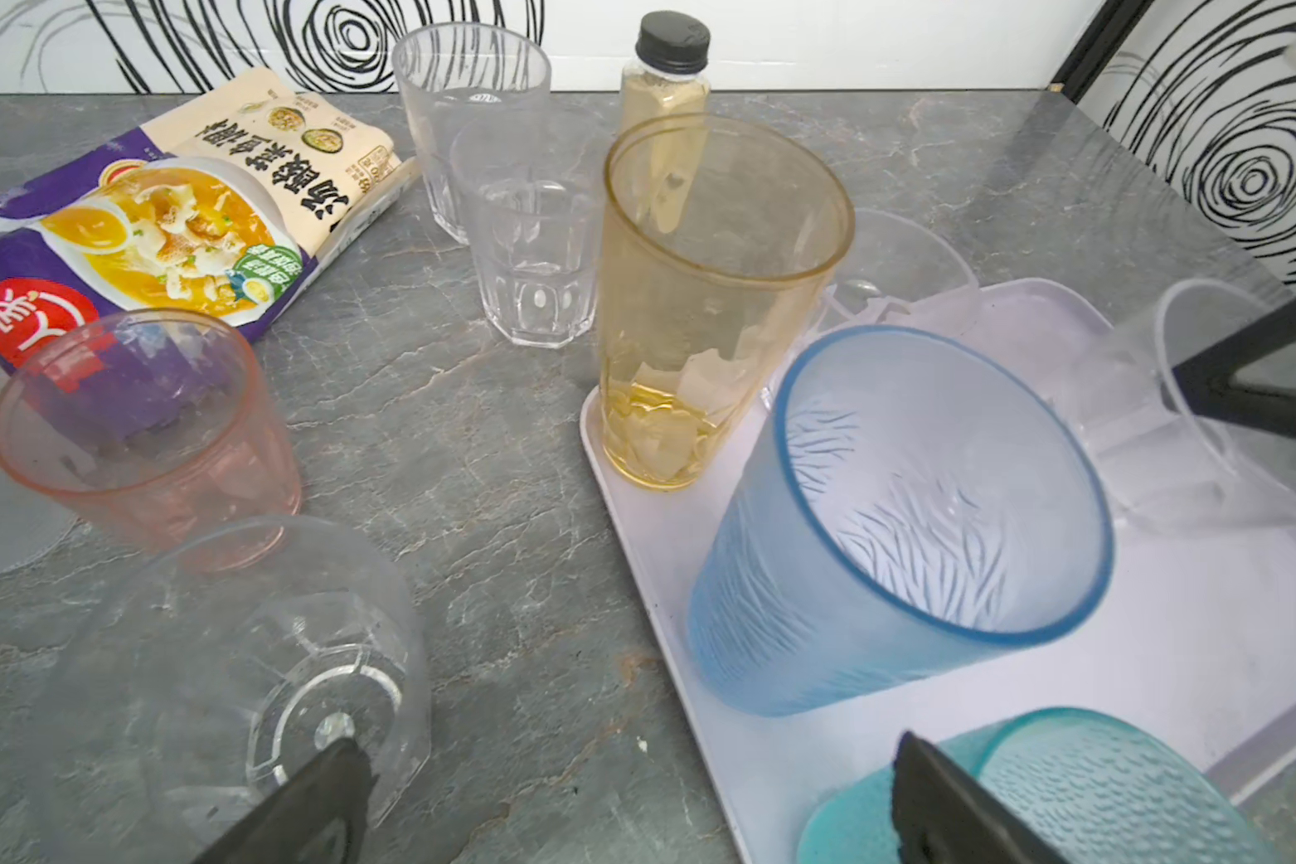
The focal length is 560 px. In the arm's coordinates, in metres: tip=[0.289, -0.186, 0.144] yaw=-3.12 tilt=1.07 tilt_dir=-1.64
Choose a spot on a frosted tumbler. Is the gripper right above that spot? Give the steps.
Frosted tumbler: pixel (910, 551)
Going straight down, the gripper lands at: (570, 813)
Error right in the picture ≈ 0.110 m
Error up in the picture ≈ 0.069 m
Picture right, in the arm's axes = (cos(yaw), sin(yaw)) = (cos(-3.12), sin(-3.12)) = (-1.000, -0.022)
Picture up, in the arm's axes = (-sin(yaw), cos(yaw)) = (0.022, -1.000)
Move = error right × picture right + error up × picture up = 0.110 × (-1.000, -0.022) + 0.069 × (0.022, -1.000) = (-0.108, -0.071) m
New position = tip + move = (0.289, -0.186) + (-0.108, -0.071) = (0.181, -0.257) m
Distance to move = √((-0.108)² + (-0.071)²) = 0.129 m
Lined up (within 0.02 m)? 0.129 ≥ 0.02, so no
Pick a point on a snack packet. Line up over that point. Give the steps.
Snack packet: pixel (202, 216)
Going straight down, the gripper lands at: (570, 813)
Error right in the picture ≈ -0.215 m
Error up in the picture ≈ 0.261 m
Picture right, in the arm's axes = (cos(yaw), sin(yaw)) = (cos(-3.12), sin(-3.12)) = (-1.000, -0.022)
Picture up, in the arm's axes = (-sin(yaw), cos(yaw)) = (0.022, -1.000)
Move = error right × picture right + error up × picture up = -0.215 × (-1.000, -0.022) + 0.261 × (0.022, -1.000) = (0.221, -0.256) m
New position = tip + move = (0.289, -0.186) + (0.221, -0.256) = (0.510, -0.442) m
Distance to move = √(0.221² + (-0.256)²) = 0.338 m
Already lined up (within 0.02 m)? 0.338 ≥ 0.02, so no
